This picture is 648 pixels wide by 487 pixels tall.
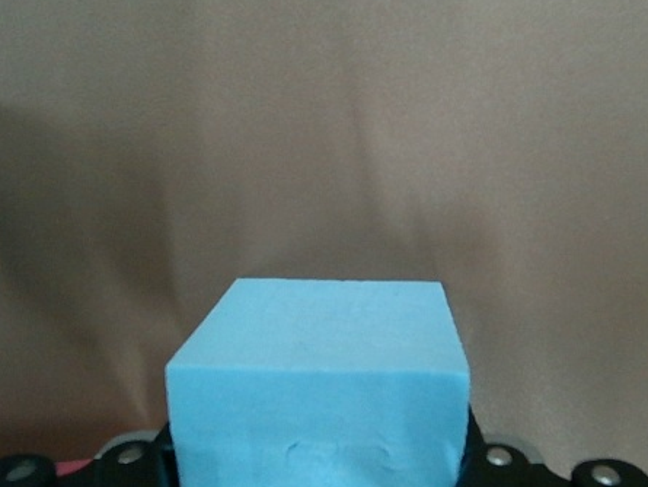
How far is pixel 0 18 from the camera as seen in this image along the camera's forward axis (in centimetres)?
15.8

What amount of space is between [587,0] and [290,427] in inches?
5.08

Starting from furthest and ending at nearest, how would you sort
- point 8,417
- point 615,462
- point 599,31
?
point 8,417 > point 599,31 > point 615,462

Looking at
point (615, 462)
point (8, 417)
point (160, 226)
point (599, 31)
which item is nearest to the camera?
point (615, 462)

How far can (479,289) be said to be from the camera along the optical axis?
16.4 centimetres

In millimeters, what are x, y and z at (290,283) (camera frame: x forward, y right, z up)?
(165, -9, -11)

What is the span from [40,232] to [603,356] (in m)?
0.172

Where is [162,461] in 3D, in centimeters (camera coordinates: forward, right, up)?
(11.3, -3.1, -4.2)

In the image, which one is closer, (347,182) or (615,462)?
(615,462)

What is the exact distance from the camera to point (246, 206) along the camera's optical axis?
164 millimetres

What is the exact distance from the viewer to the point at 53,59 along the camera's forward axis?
15.9cm

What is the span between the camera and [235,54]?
0.154 metres

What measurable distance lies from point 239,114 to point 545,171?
0.087m

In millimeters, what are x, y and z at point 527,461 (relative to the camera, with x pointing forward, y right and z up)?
(106, 38, -41)

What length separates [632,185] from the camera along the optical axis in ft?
0.499

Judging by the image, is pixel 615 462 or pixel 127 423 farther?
pixel 127 423

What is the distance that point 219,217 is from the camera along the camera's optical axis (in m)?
0.166

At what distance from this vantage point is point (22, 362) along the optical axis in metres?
0.184

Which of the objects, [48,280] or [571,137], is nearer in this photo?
[571,137]

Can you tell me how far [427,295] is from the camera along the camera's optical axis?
15.3 centimetres

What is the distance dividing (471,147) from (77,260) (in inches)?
4.71

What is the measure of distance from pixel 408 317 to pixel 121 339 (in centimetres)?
9.2

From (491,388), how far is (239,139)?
0.346 ft
